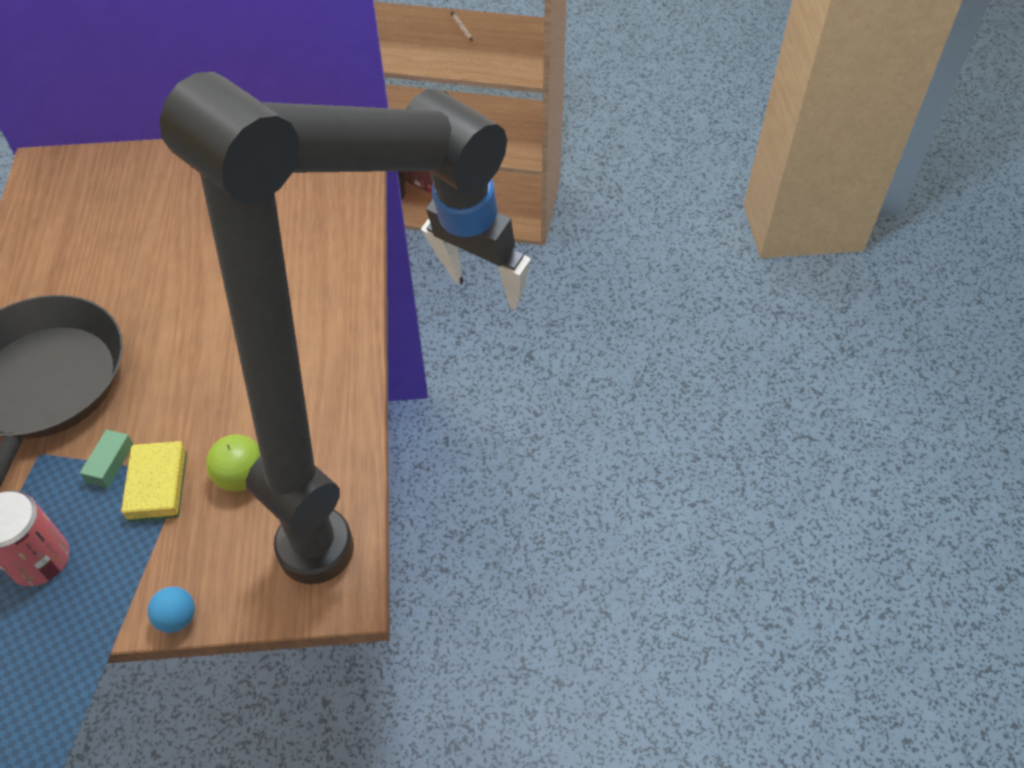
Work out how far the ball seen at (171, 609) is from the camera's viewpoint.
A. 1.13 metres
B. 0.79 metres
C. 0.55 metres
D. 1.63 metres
A
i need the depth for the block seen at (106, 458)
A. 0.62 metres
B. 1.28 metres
B
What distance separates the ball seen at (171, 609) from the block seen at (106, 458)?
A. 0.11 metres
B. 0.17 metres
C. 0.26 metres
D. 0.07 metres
C
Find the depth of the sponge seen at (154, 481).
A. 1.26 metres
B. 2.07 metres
A
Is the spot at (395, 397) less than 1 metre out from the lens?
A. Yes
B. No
B
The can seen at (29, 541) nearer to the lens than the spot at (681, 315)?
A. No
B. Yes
B
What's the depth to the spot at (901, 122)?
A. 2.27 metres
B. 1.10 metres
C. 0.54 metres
A
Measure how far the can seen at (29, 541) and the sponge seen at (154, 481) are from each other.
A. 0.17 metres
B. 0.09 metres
A
